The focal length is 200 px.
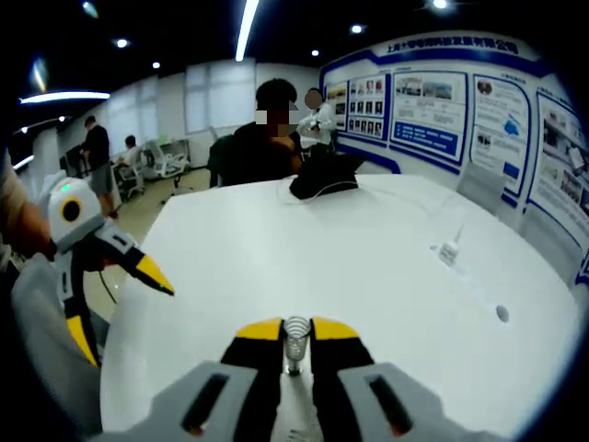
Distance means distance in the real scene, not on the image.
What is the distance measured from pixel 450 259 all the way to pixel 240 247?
1.272ft

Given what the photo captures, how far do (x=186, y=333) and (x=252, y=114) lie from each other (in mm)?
4492

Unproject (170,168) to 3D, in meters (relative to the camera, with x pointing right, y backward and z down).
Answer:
(-1.670, -2.060, -0.789)

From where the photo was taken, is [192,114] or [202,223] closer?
[202,223]

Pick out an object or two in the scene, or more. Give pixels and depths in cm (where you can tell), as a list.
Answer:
- table (267, 249): 33.0 cm
- spring (294, 338)

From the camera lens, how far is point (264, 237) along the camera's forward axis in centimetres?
36.1

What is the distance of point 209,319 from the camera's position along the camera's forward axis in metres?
0.203

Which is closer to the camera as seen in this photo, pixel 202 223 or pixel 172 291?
pixel 172 291

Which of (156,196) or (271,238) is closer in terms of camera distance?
(271,238)

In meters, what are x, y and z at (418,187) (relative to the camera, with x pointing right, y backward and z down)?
(0.500, -0.684, -0.170)

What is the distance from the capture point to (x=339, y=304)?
0.232 m

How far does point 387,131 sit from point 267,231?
9.106 ft

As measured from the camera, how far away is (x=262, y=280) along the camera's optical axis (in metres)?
0.266

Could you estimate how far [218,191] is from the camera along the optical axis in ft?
1.896

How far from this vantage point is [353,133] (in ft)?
10.184

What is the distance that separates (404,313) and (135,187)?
4.314 meters

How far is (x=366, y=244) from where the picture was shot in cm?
34.4

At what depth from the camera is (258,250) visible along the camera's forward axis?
323mm
